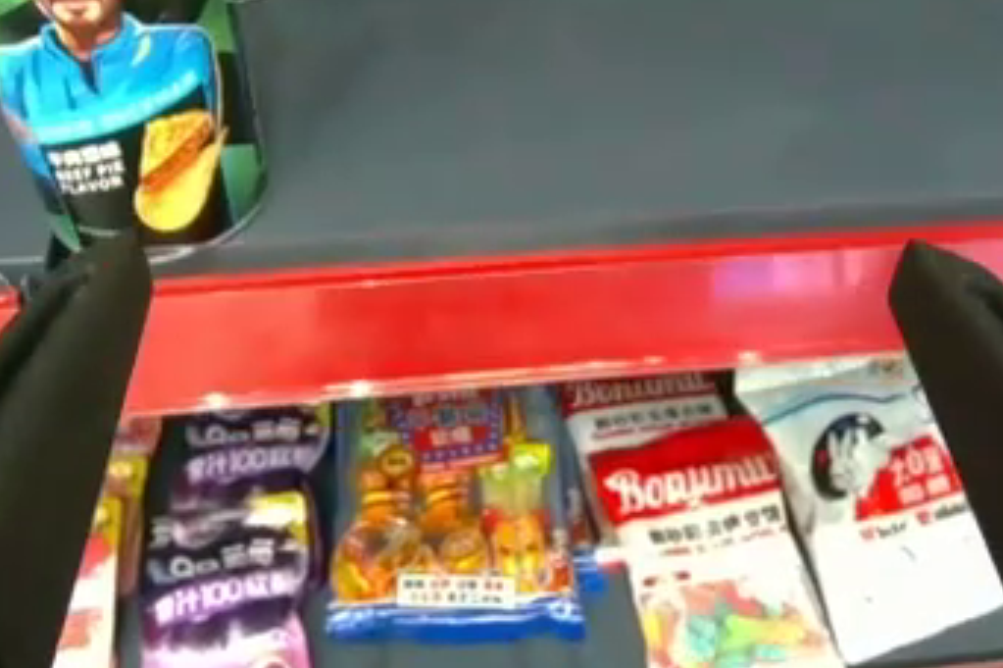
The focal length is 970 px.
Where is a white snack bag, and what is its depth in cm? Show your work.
Location: (872, 478)
Edge pixels: (826, 380), (928, 637)
Size in the image = sqrt((928 - 826)^2 + (637 - 380)^2) = 277 px
Real size: about 17.6 cm
Depth = focal length * real size / size in the image = 970 * 17.6 / 277 = 61.6 cm
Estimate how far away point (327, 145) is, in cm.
30.9
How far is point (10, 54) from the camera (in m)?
0.230
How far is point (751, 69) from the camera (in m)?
0.337
